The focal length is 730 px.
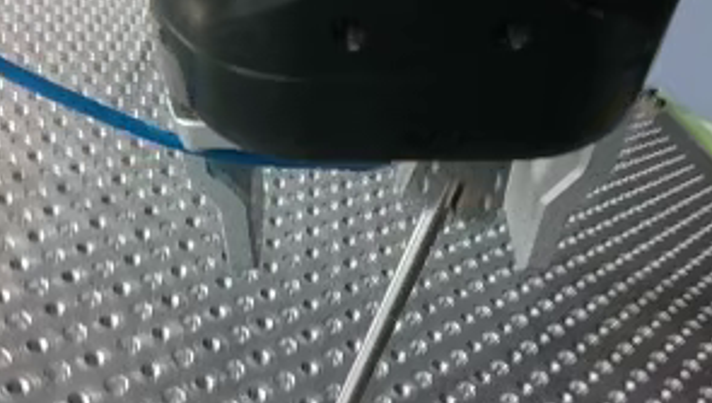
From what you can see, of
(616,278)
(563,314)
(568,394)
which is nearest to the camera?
(568,394)

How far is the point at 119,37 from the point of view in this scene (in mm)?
504

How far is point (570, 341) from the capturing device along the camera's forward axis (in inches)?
14.85

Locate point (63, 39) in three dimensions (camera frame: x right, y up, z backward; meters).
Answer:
(-0.190, 0.105, -0.472)

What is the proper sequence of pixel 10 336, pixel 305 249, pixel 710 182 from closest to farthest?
1. pixel 10 336
2. pixel 305 249
3. pixel 710 182

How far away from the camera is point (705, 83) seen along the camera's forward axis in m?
1.140

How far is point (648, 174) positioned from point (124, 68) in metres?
0.434

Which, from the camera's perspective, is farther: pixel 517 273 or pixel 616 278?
pixel 616 278

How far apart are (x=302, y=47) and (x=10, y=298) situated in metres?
0.232

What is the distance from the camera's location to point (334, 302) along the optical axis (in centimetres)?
34.0

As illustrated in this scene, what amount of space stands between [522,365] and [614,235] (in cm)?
19.5

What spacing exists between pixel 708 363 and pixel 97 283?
1.052 feet

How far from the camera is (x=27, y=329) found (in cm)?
26.2

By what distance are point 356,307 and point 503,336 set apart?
3.03 inches

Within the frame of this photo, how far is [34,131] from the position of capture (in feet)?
1.211

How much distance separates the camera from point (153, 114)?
428 mm

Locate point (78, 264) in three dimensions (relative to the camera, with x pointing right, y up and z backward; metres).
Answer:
(-0.114, -0.026, -0.299)

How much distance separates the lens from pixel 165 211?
35.0 centimetres

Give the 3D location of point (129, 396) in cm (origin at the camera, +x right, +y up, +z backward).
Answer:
(-7.9, -6.8, -25.3)

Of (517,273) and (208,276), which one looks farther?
(517,273)

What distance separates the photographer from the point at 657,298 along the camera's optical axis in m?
0.450

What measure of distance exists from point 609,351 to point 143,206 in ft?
0.805
